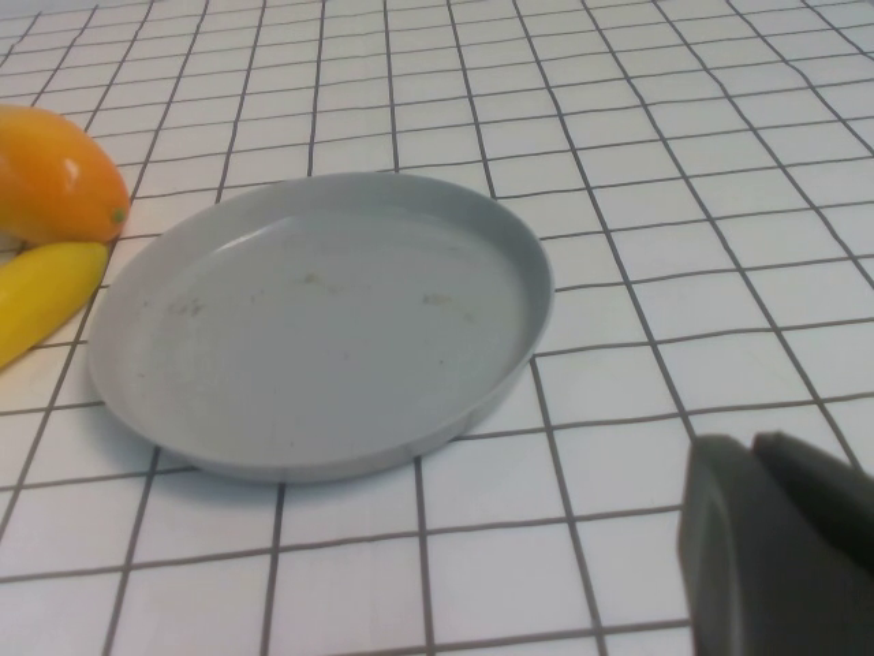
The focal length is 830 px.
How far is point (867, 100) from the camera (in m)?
0.463
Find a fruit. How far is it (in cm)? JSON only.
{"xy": [62, 185], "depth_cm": 38.5}
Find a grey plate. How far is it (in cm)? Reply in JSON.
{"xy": [322, 327], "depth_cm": 35.6}
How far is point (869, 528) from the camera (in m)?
0.088
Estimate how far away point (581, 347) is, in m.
0.337
